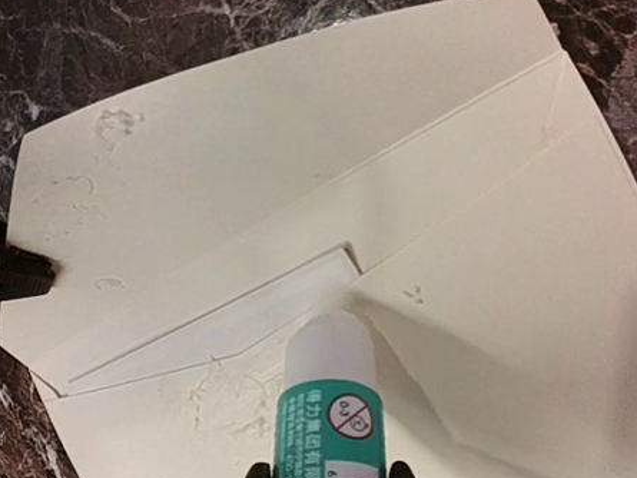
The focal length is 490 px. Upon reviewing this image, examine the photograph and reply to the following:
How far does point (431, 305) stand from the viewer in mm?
111

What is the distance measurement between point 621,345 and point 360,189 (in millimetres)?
72

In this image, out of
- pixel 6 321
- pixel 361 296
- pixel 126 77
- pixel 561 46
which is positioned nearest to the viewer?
pixel 561 46

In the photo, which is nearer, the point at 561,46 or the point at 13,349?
the point at 561,46

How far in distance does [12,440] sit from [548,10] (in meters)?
0.27

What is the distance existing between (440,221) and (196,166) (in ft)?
0.21

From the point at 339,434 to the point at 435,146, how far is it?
0.212 feet

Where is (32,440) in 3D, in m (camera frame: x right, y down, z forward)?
(-0.133, 0.094, 0.189)

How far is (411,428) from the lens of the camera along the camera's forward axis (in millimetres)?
116

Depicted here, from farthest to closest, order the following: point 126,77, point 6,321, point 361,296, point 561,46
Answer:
point 6,321 → point 126,77 → point 361,296 → point 561,46

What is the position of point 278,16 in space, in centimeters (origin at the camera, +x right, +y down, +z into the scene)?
(-1.1, -5.8, 11.8)

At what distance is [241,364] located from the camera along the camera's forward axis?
0.440 ft

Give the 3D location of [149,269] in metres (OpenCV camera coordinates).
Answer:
(-0.050, 0.009, 0.139)

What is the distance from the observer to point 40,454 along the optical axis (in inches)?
7.39

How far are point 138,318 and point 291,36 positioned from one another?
0.312ft

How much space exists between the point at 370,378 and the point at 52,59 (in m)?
0.15

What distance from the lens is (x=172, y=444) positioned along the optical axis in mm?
149

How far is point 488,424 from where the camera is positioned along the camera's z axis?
109 millimetres

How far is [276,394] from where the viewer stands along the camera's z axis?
0.13 meters

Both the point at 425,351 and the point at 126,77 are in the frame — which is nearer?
the point at 425,351

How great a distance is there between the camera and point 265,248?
0.13m

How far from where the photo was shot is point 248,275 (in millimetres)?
129

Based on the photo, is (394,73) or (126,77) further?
(126,77)
